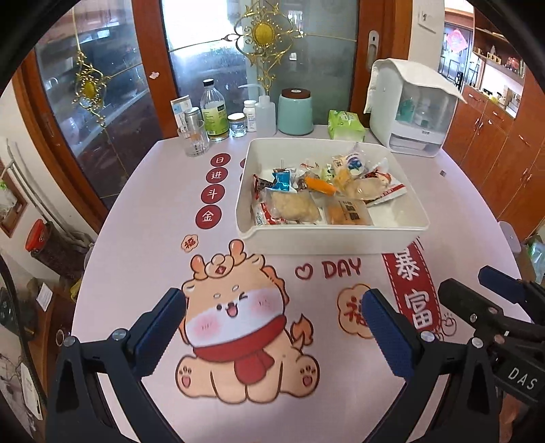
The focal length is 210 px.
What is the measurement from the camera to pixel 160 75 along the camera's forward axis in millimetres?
463

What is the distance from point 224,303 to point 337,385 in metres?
0.211

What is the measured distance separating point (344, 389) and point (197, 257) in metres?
0.322

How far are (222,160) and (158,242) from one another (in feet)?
0.912

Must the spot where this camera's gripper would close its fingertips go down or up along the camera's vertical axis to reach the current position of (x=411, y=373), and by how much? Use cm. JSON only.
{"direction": "down", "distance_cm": 1.8}

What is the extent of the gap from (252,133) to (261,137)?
3.5 cm

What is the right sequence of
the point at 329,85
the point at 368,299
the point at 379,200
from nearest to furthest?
the point at 368,299 → the point at 379,200 → the point at 329,85

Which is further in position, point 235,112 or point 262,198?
point 235,112

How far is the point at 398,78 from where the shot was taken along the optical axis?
361mm

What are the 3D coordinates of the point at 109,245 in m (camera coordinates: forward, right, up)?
(0.379, -0.374, -0.033)

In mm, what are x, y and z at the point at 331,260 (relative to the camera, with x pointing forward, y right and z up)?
(343, 103, -50)

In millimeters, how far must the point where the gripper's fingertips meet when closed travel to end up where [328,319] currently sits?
200

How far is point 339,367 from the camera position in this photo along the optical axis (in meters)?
0.238

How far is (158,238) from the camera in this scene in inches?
15.12

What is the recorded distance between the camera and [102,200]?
36.33 inches

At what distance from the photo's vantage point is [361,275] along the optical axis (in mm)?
323

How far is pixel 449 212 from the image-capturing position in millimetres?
397

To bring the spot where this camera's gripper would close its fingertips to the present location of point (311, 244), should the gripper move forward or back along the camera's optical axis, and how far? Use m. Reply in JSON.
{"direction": "forward", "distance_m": 0.186}

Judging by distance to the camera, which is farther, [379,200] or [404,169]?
[404,169]

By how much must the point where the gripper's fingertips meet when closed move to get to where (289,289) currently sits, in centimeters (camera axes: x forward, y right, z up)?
(18.5, 2.8, -5.5)

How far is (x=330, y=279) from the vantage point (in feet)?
1.057

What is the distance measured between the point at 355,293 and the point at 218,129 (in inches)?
22.25

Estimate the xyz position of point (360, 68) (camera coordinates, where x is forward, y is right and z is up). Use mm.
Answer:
(487, 292, 534)

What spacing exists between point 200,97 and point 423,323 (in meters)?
0.835

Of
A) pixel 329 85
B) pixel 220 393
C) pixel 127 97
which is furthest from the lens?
pixel 127 97

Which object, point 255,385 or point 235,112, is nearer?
point 255,385

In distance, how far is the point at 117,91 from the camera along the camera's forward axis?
41.92 inches
